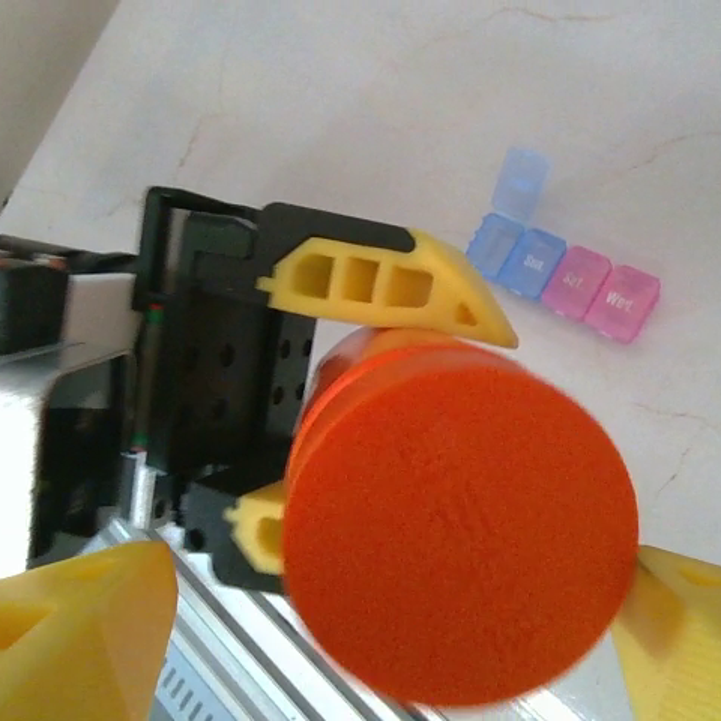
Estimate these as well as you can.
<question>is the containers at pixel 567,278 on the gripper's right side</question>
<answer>Yes.</answer>
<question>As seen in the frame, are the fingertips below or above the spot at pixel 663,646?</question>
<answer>Above.</answer>
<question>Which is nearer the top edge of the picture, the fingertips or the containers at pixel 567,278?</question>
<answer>The containers at pixel 567,278.</answer>
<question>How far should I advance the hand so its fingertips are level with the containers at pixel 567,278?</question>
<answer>~261mm.</answer>
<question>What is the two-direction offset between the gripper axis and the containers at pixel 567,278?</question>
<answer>103mm to the right, 40mm down.</answer>
